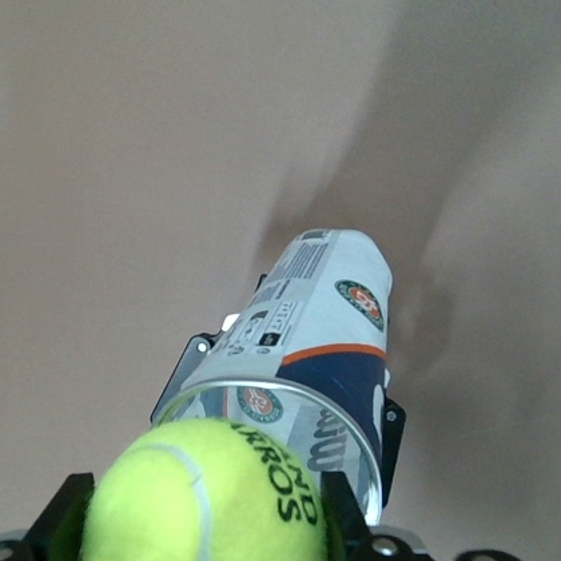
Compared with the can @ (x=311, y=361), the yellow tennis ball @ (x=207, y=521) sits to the left in the photo.
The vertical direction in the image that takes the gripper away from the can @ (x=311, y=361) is down.
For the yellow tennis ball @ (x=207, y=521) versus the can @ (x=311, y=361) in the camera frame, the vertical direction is down.
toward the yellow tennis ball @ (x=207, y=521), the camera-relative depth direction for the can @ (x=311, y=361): closer
